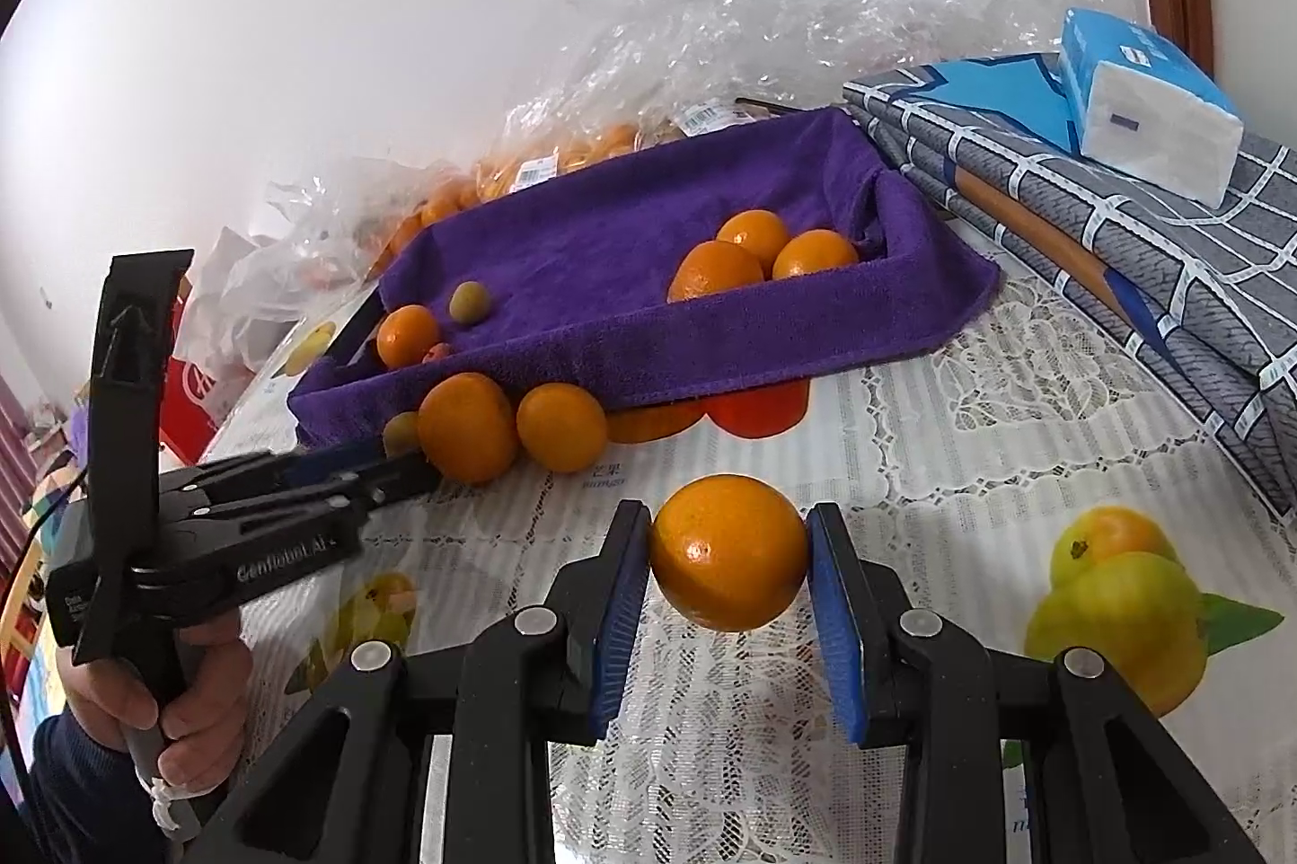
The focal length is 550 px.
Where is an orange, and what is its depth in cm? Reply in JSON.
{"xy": [725, 545], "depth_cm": 10.5}
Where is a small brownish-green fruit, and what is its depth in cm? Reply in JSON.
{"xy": [471, 303], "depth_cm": 29.5}
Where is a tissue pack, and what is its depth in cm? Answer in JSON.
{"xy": [1149, 116], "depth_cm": 18.5}
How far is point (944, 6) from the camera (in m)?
0.380
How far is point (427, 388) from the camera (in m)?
0.217
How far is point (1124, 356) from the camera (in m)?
0.165
